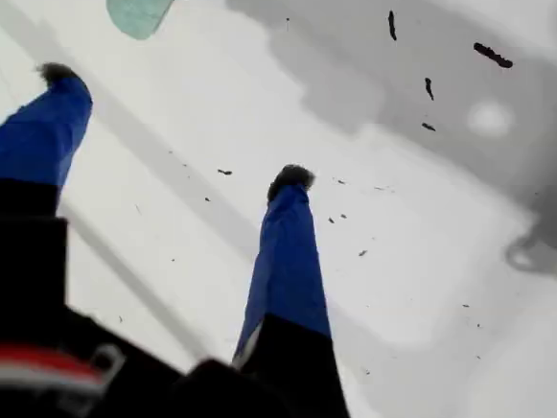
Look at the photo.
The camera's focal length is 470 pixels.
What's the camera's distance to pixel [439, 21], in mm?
Roughly 170 mm.

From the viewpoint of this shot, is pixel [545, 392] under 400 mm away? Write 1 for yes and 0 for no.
1

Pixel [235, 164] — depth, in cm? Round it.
The camera is 26 cm from pixel [235, 164].

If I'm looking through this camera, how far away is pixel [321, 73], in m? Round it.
That's 0.20 m.

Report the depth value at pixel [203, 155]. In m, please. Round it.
Pixel [203, 155] sits about 0.27 m away.

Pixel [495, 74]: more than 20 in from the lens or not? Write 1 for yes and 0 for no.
0

